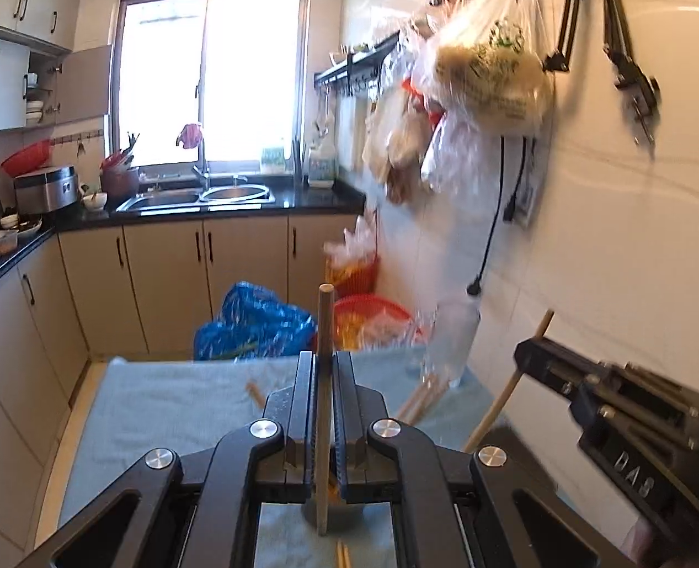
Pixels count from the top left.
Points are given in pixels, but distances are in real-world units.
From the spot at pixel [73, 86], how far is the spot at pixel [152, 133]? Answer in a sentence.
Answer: I get 2.0ft.
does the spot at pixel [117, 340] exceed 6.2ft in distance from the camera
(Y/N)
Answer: N
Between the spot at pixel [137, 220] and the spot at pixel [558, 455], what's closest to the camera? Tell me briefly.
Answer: The spot at pixel [558, 455], it seems.
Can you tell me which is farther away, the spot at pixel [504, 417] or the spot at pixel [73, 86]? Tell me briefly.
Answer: Looks like the spot at pixel [73, 86].
